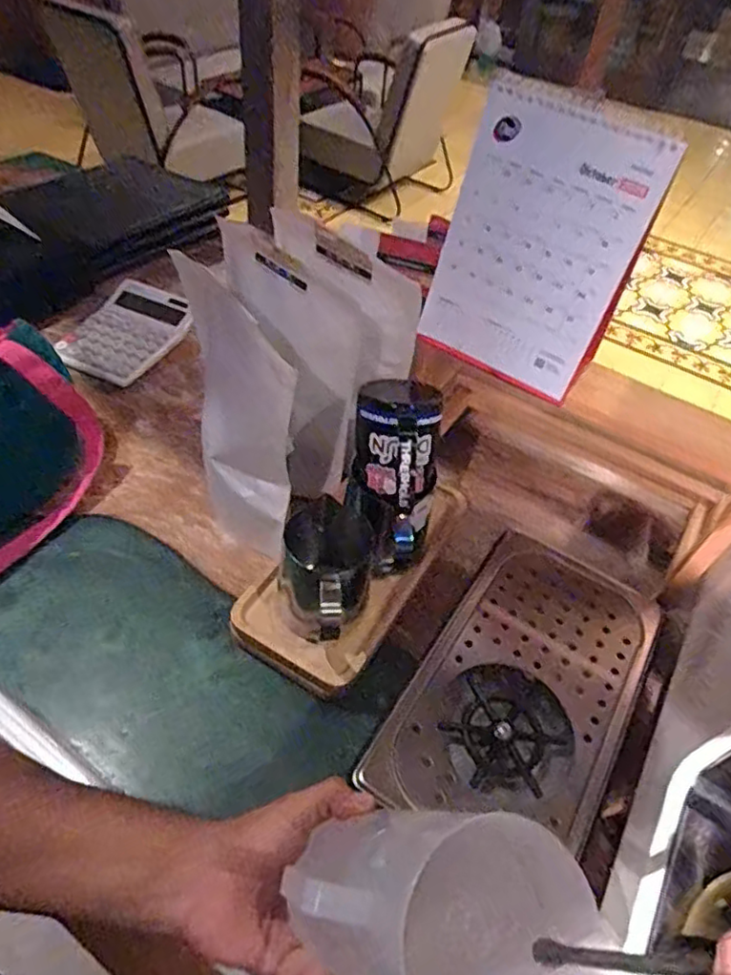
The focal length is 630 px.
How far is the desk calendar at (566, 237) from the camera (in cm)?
52.0
